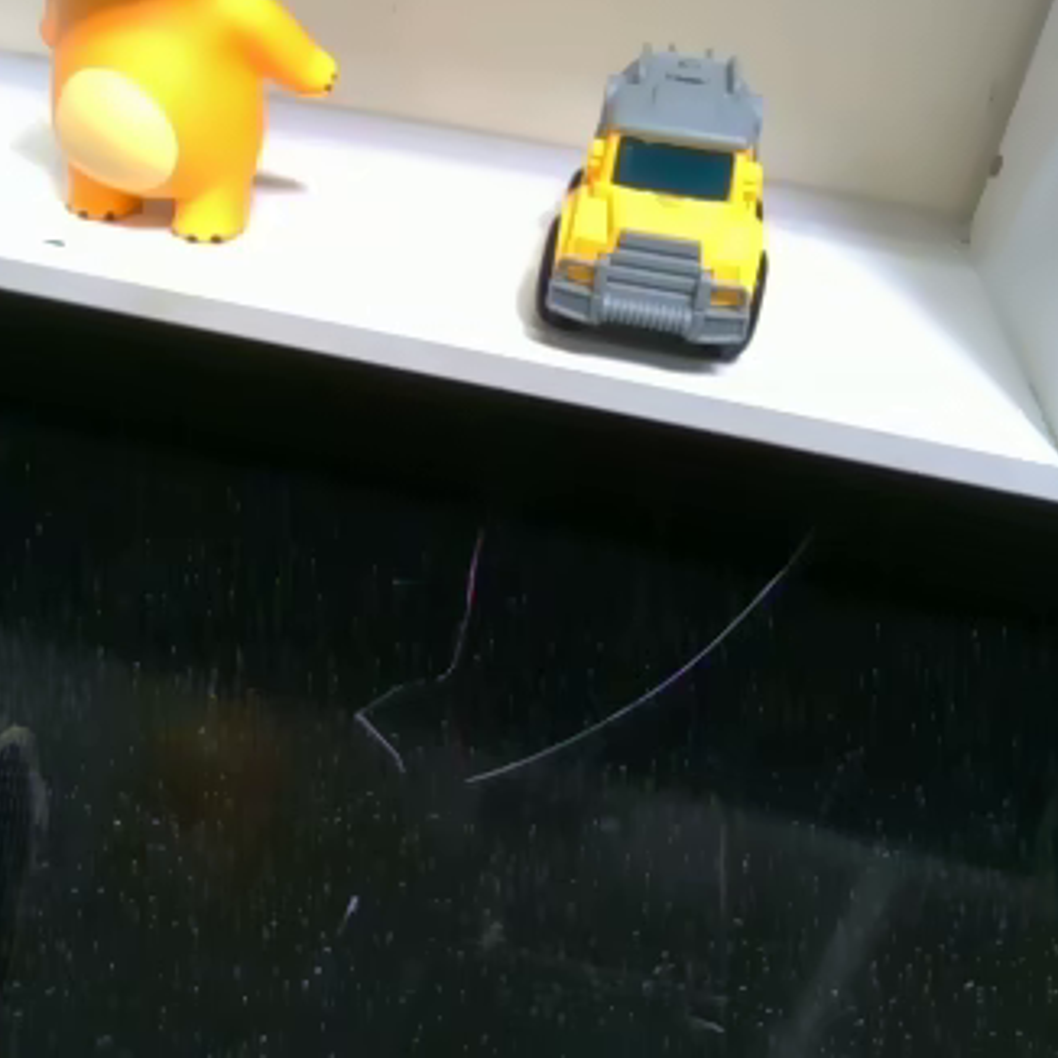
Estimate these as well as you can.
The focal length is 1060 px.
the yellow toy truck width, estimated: 5.2 cm
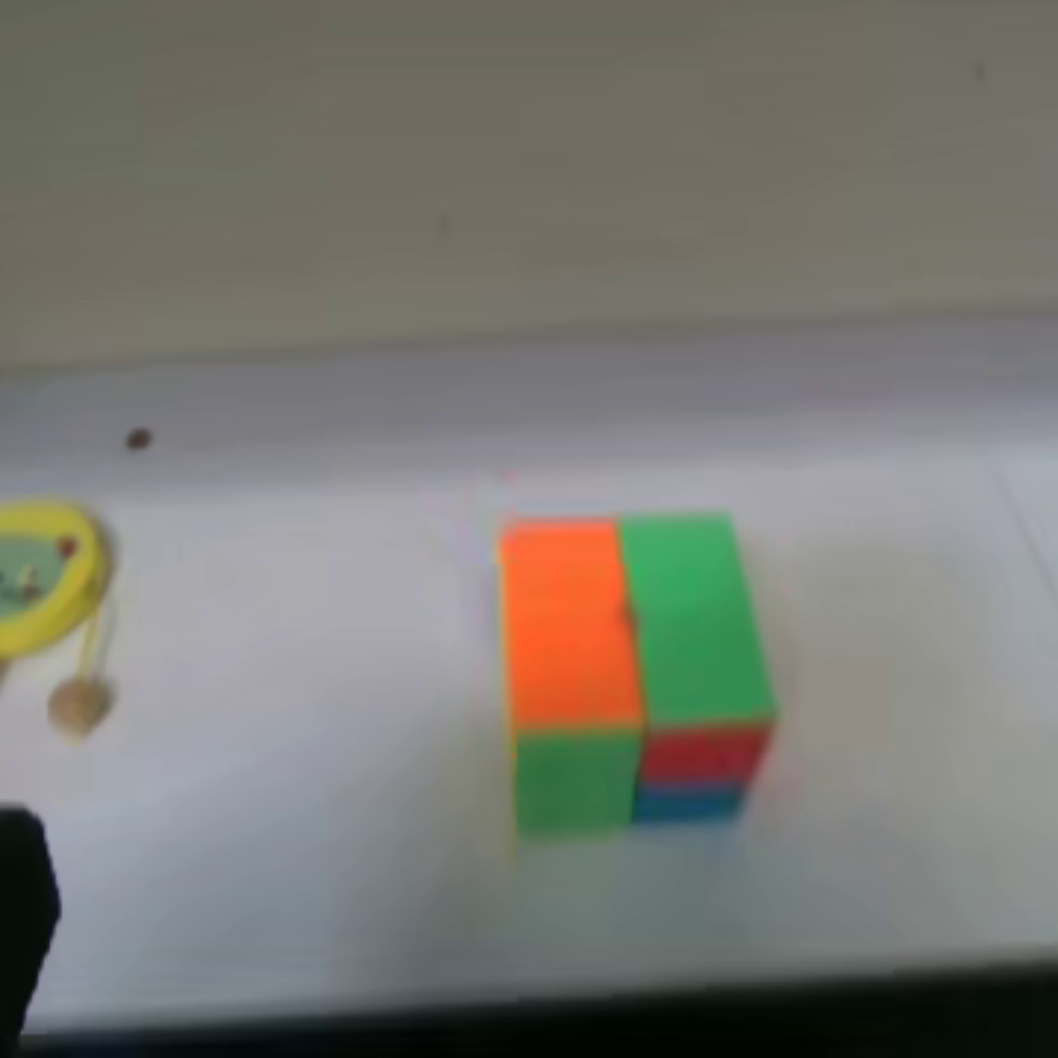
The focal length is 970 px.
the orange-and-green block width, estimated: 5.1 cm
